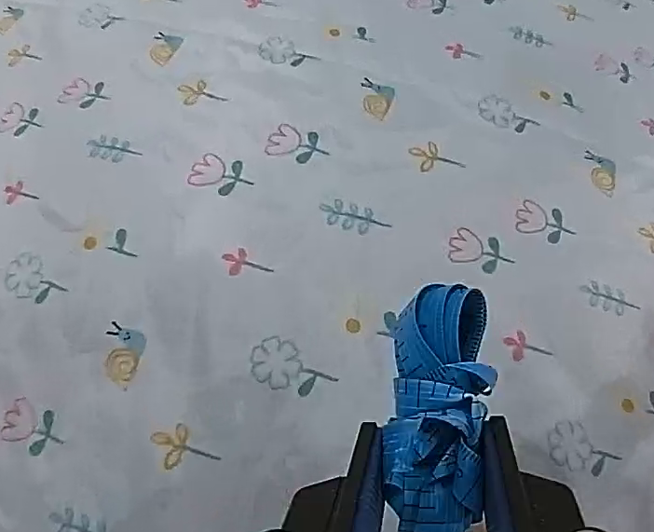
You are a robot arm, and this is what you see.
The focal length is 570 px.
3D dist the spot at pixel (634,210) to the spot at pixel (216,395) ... 17.3 centimetres
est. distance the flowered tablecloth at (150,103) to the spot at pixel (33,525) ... 15.9 centimetres
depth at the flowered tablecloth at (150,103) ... 21.8 centimetres
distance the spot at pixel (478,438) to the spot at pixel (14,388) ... 14.7 centimetres
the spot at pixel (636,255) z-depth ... 19.8 centimetres
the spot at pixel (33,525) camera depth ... 14.7 centimetres
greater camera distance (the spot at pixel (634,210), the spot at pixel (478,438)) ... the spot at pixel (634,210)
